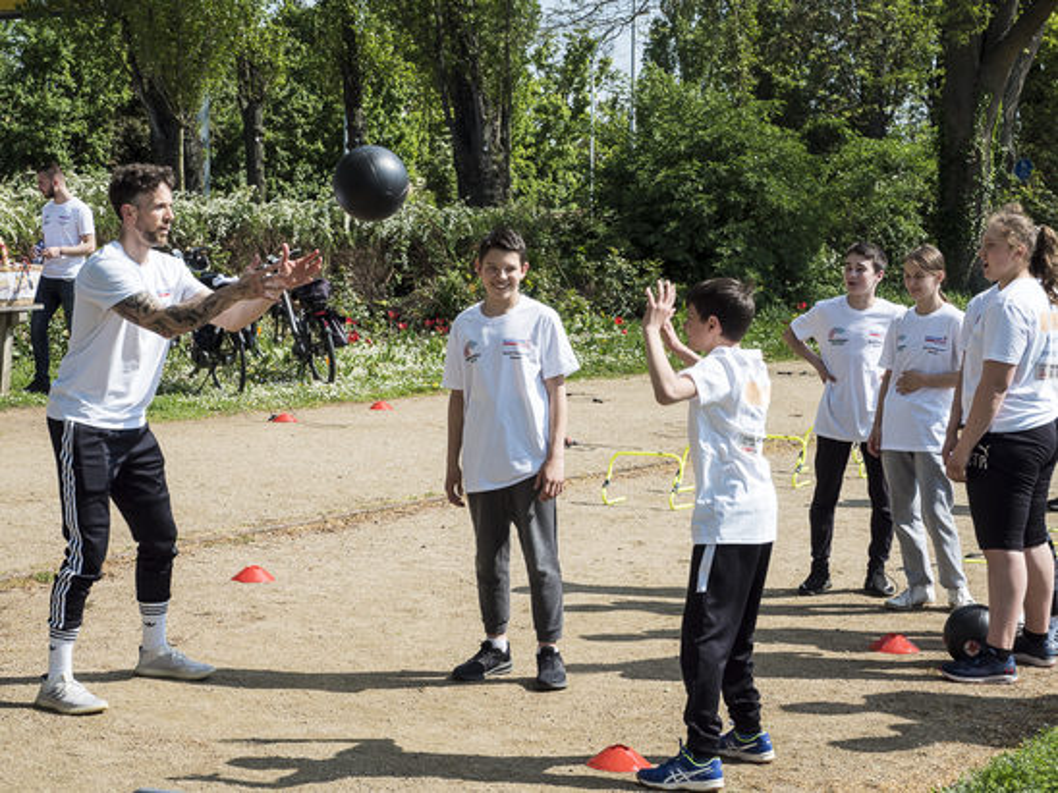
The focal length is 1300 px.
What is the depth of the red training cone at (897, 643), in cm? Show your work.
Endpoints: (870, 648), (918, 648)
Physical size ≈ 23.8 cm
Apparent size = 918 − 870 = 48 px
Distance from the camera = focal length × physical size ÷ apparent size = 1300 × 23.8 ÷ 48 = 644.6 cm
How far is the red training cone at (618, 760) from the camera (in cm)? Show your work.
Endpoints: (588, 760), (651, 763)
Physical size ≈ 23.3 cm
Apparent size = √((651 − 588)² + (763 − 760)²) = 63 px
Distance from the camera = focal length × physical size ÷ apparent size = 1300 × 23.3 ÷ 63 = 480.8 cm
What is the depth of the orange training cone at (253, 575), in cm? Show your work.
Endpoints: (231, 577), (274, 577)
Physical size ≈ 25.0 cm
Apparent size = 274 − 231 = 43 px
Distance from the camera = focal length × physical size ÷ apparent size = 1300 × 25.0 ÷ 43 = 755.8 cm
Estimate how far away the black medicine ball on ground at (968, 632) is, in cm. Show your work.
Endpoints: (965, 605), (965, 658)
Physical size ≈ 24.5 cm
Apparent size = 658 − 605 = 53 px
Distance from the camera = focal length × physical size ÷ apparent size = 1300 × 24.5 ÷ 53 = 600.9 cm
